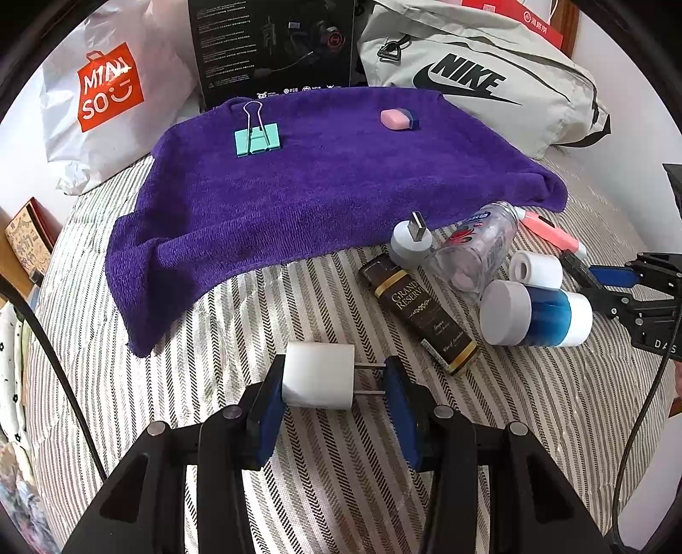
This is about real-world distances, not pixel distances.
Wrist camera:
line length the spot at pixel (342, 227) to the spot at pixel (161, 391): 14 cm
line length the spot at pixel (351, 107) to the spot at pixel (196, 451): 34 cm
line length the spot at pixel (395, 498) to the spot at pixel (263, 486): 6 cm
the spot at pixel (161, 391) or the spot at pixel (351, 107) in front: The spot at pixel (161, 391)
